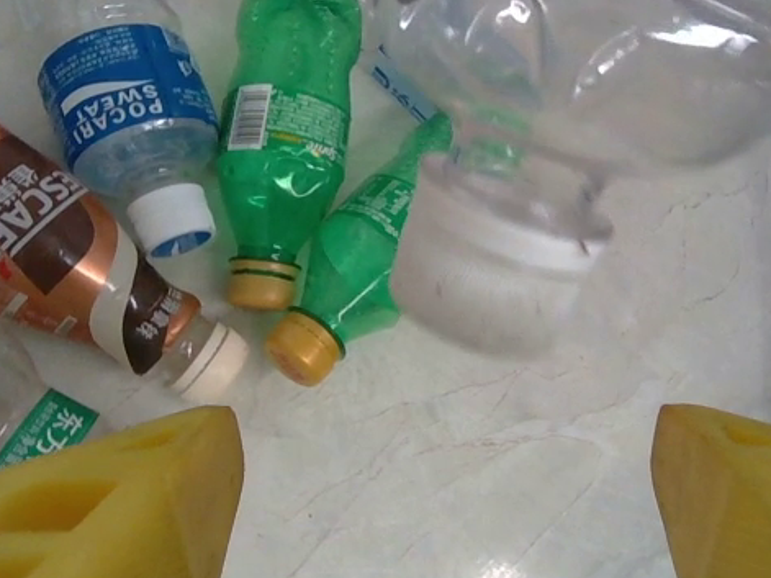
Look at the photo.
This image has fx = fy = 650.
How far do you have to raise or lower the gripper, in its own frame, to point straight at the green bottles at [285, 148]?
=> 3.1 cm down.
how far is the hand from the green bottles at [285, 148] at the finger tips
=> About 20.7 cm.
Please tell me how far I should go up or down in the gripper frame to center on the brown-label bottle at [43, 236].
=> 3.6 cm down.
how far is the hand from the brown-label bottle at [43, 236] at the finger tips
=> About 19.0 cm.
